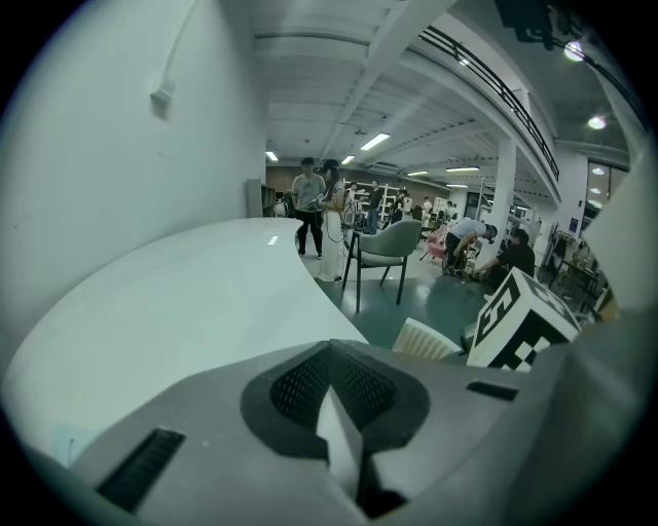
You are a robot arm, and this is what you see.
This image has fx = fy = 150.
1. Find the distance between point (271, 160) and the camera.
roughly 458.3cm
2. How far does the camera sit from point (228, 173)?
roughly 91.4cm
3. What distance is point (240, 333) from the camera at?
roughly 13.0cm
4. depth from camera for point (296, 297)
roughly 19.2cm
